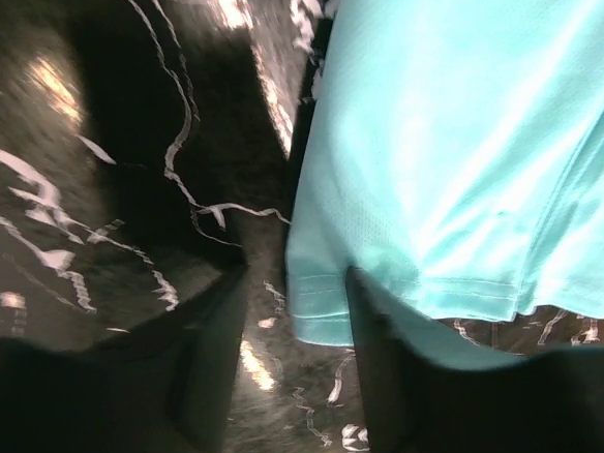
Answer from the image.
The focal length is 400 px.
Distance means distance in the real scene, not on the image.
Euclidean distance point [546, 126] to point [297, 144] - 95 millimeters.
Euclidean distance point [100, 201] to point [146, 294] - 40 millimeters.
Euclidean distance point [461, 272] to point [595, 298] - 105 millimeters.
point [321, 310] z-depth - 162 millimeters.
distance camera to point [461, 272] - 179 millimeters.
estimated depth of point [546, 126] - 149 millimeters.
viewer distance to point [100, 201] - 120 millimeters.
